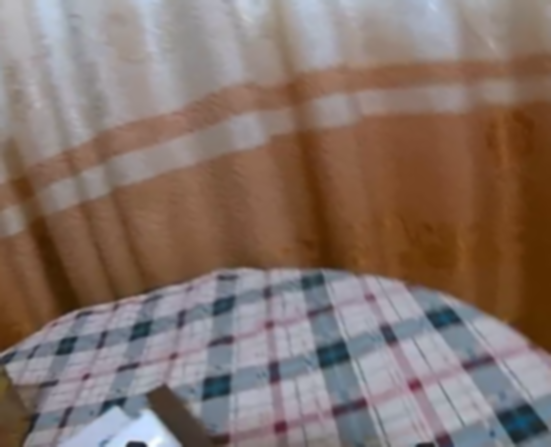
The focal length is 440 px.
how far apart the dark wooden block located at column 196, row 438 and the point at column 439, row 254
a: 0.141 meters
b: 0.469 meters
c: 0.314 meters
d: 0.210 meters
b: 0.469 meters

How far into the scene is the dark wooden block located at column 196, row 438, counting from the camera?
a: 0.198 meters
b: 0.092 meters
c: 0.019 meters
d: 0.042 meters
a: 0.198 meters

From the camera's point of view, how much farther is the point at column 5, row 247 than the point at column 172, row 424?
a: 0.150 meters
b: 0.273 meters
b: 0.273 meters

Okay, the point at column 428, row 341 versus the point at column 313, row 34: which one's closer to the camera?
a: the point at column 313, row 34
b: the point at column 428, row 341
b: the point at column 428, row 341

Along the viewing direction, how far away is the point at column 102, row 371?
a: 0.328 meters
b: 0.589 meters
a: 0.328 meters

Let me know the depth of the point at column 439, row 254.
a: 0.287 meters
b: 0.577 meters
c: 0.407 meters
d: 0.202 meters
b: 0.577 meters

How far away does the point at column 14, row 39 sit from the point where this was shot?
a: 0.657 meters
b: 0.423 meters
b: 0.423 meters

